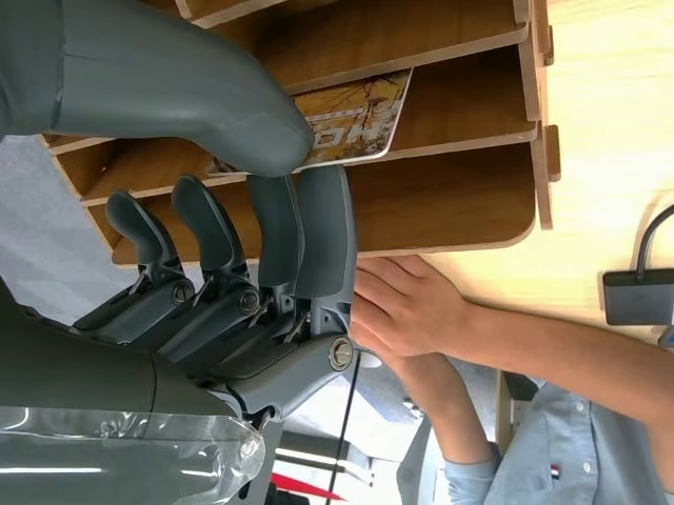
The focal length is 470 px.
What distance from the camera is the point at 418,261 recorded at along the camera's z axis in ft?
1.126

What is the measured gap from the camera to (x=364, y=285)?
329 millimetres

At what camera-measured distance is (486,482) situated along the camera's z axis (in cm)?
49.3

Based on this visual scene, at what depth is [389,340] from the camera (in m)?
0.336

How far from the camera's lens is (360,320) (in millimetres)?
334

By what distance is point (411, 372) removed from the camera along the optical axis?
1.441 feet

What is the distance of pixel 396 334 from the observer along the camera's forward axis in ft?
1.094
